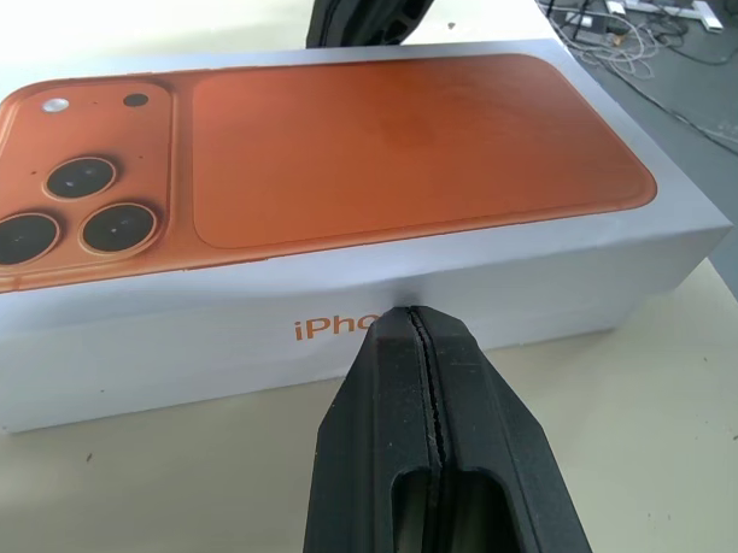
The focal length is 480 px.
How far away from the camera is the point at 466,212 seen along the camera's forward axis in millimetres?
103

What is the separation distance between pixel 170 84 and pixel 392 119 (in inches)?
2.50

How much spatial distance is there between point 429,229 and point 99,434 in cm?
9.4

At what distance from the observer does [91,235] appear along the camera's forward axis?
0.095 meters

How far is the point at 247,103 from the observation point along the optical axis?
0.127m

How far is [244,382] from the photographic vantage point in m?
0.117

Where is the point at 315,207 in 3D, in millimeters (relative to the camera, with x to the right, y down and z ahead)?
(-11, -15, 101)

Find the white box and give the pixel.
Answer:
(605, 272)

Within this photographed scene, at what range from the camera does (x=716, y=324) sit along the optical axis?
0.505 feet

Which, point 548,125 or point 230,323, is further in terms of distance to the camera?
point 548,125

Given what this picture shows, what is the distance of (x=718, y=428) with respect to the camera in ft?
0.428

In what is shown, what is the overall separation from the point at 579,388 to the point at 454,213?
6.8 centimetres

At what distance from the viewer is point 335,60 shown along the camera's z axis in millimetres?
147

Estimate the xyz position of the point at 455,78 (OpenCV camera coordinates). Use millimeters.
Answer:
(26, -59, 142)

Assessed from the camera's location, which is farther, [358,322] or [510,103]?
[510,103]

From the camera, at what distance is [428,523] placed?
6.2cm

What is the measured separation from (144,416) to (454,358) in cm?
8.6
